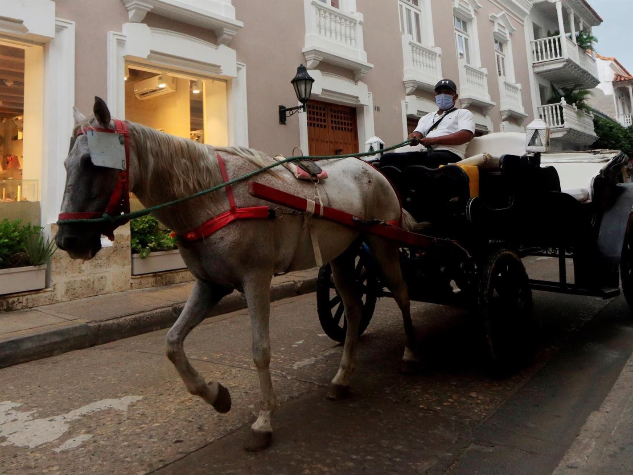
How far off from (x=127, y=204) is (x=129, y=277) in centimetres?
481

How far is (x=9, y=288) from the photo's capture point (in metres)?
5.52

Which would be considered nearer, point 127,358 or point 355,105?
point 127,358

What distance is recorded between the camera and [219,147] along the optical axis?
2.63 m

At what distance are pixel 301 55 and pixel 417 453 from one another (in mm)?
8531

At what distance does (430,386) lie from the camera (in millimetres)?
3244

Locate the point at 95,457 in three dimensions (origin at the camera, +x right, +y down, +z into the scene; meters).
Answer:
(-1.09, 1.09, 2.33)

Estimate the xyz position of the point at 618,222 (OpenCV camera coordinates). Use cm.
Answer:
(280, -14, 445)

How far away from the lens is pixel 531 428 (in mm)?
2631

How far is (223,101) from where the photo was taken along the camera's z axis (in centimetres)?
831

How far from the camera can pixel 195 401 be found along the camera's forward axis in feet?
9.96

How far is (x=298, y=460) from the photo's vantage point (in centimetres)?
227

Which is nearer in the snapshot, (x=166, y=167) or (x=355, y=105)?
(x=166, y=167)

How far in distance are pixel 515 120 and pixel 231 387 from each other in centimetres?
1716

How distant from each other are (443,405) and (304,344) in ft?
5.27

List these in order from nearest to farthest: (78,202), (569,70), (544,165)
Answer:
(78,202)
(544,165)
(569,70)

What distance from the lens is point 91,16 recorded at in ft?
21.6

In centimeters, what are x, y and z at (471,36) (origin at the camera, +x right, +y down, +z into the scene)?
(501, -651, 1547)

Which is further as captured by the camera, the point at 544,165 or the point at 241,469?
the point at 544,165

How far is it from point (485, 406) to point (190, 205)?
2109mm

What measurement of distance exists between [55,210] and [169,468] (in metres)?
5.07

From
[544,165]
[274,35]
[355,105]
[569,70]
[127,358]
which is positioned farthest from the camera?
[569,70]

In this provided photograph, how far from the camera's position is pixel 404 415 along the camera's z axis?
278 centimetres
